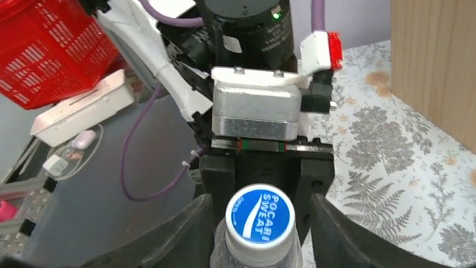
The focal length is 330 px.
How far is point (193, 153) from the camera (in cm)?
64.3
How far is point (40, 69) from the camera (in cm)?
77.0
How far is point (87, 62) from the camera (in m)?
0.82
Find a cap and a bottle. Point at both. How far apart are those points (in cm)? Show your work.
Cap: pixel (259, 212), depth ≈ 13.7 cm
Bottle: pixel (257, 256), depth ≈ 13.4 cm
Offset in the image plane ≈ 1.8 cm
Depth offset = 13.7 - 13.4 = 0.3 cm
Distance = √(offset in the image plane² + depth offset²) = √(1.8² + 0.3²) = 1.8 cm
